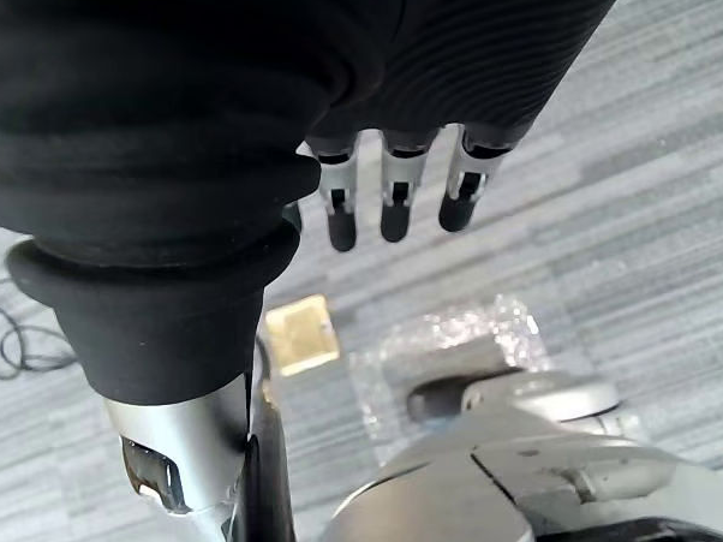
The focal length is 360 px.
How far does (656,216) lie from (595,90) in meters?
0.235

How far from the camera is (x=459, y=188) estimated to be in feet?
0.578

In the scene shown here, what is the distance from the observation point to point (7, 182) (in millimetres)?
45

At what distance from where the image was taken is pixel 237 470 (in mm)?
76

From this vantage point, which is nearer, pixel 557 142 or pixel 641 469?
pixel 641 469

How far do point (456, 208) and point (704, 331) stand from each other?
57.5 centimetres

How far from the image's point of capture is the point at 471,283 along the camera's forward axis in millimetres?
581

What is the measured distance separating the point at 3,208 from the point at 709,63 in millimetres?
886

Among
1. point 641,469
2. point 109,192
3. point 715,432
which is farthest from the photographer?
point 715,432

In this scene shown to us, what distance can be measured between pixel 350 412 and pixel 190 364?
0.537 metres

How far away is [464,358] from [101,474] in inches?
25.66

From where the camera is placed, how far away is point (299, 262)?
0.628 m

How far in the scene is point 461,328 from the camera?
0.567 m

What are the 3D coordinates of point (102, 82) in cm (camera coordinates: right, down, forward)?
(-2.8, -2.0, 4.0)

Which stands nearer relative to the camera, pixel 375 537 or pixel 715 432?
pixel 375 537

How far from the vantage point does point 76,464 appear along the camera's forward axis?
0.622 meters

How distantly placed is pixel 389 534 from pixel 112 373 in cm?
13.2

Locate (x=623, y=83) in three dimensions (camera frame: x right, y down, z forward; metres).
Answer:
(0.432, -0.308, 0.613)

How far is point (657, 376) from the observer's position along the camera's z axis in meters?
0.522

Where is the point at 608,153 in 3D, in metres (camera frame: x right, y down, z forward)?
(0.395, -0.188, 0.594)

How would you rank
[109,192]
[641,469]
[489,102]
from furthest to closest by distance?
[641,469] > [489,102] > [109,192]

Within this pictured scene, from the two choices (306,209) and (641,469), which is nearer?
(641,469)

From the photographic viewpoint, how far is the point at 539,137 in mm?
623
